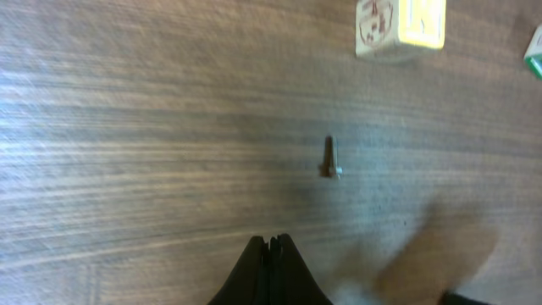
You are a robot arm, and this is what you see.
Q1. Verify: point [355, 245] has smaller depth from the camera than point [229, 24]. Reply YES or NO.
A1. NO

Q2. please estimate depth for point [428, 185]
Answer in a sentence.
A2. I'd say 17.9 cm.

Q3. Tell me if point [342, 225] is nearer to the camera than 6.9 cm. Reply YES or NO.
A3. NO

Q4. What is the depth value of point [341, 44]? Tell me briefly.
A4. Roughly 14.9 cm from the viewpoint.

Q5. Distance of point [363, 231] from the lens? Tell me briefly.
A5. About 16.1 cm from the camera.

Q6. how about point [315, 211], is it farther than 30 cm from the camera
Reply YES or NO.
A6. NO

